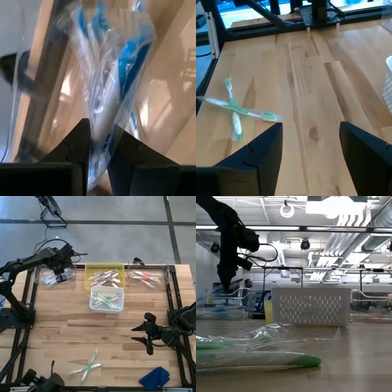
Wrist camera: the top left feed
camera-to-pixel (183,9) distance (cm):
16.5
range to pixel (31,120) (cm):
24.5
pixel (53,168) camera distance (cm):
3.4
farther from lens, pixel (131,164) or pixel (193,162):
pixel (193,162)
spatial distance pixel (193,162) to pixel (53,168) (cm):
21.7
